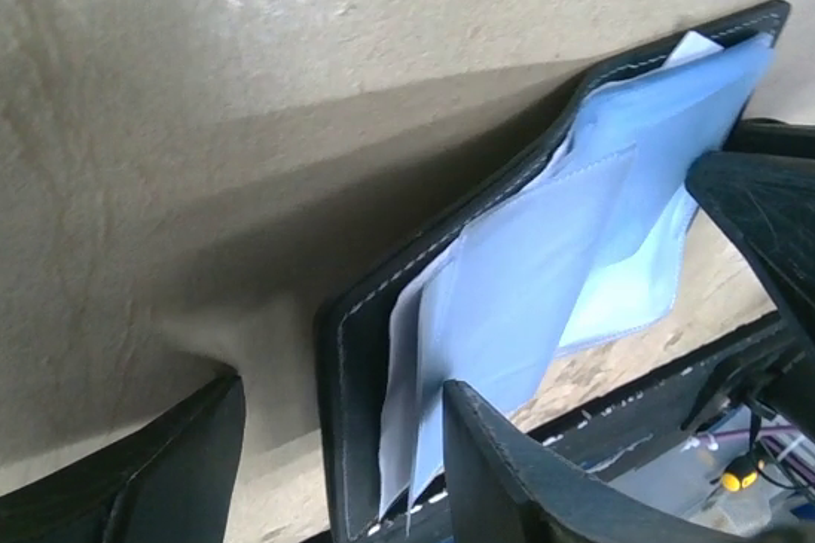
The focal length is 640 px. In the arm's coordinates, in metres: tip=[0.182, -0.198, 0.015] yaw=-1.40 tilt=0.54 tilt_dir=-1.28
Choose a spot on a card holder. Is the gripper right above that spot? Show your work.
Card holder: pixel (351, 323)
Where the gripper would land: (338, 390)
Error right in the picture ~ -0.001 m
Error up in the picture ~ 0.032 m
Picture right, in the arm's axes = (cos(yaw), sin(yaw)) = (cos(-1.40), sin(-1.40)) = (0.170, -0.985)
Picture up, in the arm's axes = (-sin(yaw), cos(yaw)) = (0.985, 0.170)
Move = error right * picture right + error up * picture up = -0.001 * (0.170, -0.985) + 0.032 * (0.985, 0.170) = (0.031, 0.006) m
New position = tip + move = (0.182, -0.198) + (0.031, 0.006) = (0.213, -0.192) m
Distance to move = sqrt(0.031**2 + 0.006**2) = 0.032 m
Lined up (within 0.02 m)? 0.032 >= 0.02, so no
